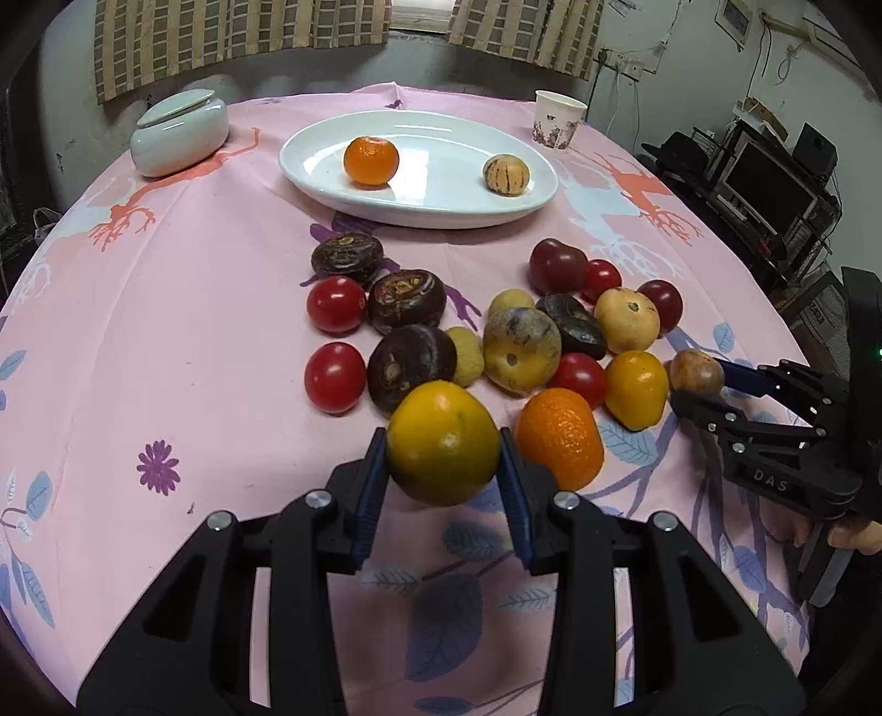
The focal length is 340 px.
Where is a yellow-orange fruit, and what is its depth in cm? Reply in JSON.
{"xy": [443, 443], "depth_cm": 9.7}
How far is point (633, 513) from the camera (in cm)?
13.6
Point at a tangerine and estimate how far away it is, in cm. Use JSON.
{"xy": [371, 161], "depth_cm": 23.2}
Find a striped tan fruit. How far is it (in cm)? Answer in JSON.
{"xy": [506, 173], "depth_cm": 26.0}
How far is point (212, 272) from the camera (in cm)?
18.3
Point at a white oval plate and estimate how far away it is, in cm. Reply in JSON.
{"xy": [418, 212], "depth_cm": 19.7}
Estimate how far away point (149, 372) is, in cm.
13.6
